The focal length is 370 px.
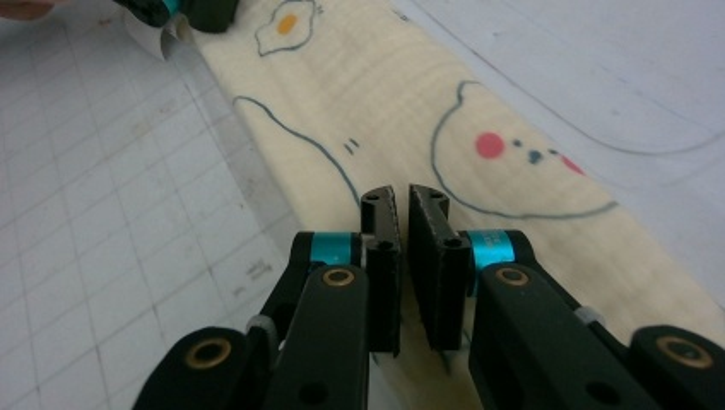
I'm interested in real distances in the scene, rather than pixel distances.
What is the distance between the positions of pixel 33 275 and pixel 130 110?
8.2 centimetres

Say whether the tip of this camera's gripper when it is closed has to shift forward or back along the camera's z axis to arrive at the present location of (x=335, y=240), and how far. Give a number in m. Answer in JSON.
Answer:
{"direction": "back", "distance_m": 0.032}

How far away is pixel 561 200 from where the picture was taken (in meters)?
0.089

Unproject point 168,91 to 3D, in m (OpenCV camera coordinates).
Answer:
(-0.092, -0.054, 0.175)

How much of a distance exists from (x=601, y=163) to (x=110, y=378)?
174mm

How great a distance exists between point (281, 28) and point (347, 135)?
71 mm

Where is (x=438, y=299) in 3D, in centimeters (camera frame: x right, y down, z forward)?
(1.5, 1.9, 7.5)

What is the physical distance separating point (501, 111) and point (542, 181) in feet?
0.077

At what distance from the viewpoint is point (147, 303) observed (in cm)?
13.2

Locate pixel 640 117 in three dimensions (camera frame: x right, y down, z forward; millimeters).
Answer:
(89, -28, 117)

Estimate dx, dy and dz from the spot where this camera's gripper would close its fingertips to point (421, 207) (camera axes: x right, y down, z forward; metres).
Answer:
(0.005, -0.006, -0.029)

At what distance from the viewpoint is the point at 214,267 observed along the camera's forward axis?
0.432 ft

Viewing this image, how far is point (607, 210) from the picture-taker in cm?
9.3

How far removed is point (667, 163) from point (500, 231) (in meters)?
0.071

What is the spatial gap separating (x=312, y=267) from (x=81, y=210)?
136 mm

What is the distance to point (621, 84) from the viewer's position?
12.3cm

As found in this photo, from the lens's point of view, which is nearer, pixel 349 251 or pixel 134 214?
pixel 349 251

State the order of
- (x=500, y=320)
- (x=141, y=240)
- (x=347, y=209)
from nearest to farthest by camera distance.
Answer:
(x=500, y=320) → (x=347, y=209) → (x=141, y=240)

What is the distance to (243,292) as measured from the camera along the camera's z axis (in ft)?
0.410

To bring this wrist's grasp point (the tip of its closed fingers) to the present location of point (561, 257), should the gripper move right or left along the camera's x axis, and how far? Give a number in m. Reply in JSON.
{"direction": "right", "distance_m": 0.036}

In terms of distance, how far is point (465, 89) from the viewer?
0.379ft

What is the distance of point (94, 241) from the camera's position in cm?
14.9

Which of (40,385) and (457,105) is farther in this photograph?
(40,385)

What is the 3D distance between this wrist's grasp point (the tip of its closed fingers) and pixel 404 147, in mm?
26

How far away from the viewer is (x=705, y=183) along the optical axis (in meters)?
0.106

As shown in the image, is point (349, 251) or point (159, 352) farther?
point (159, 352)

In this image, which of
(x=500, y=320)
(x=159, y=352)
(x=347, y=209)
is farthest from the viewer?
(x=159, y=352)
